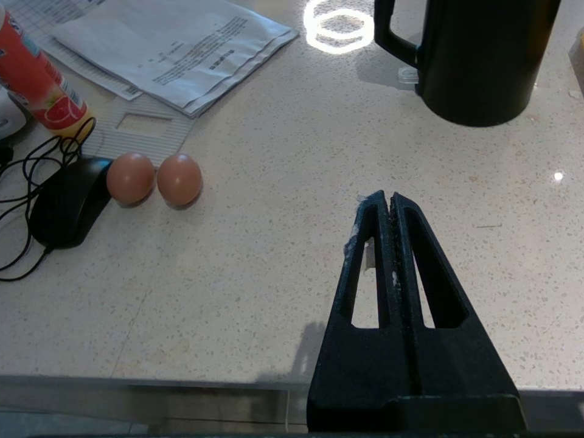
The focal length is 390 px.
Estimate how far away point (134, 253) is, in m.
0.401
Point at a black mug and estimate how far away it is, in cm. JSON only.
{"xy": [476, 56], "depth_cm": 39.0}
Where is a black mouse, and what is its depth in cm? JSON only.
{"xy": [73, 196], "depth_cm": 41.2}
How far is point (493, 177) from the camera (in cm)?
42.1
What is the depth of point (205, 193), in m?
0.434
